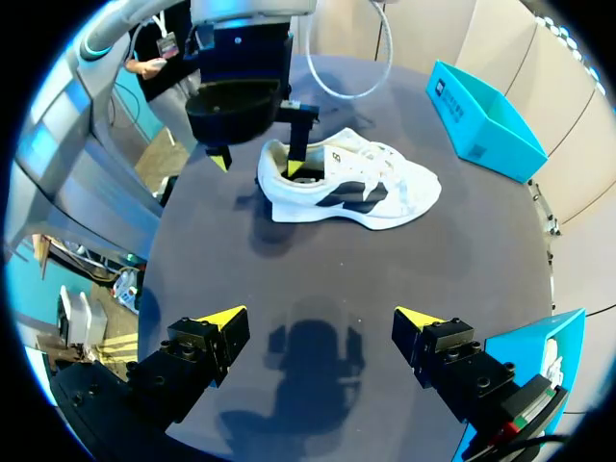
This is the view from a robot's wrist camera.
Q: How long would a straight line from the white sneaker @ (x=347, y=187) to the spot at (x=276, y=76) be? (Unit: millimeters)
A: approximately 164 mm
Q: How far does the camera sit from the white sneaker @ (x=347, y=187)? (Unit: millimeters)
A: approximately 251 mm
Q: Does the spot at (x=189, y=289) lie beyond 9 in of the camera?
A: yes
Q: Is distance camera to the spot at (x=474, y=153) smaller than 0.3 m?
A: no
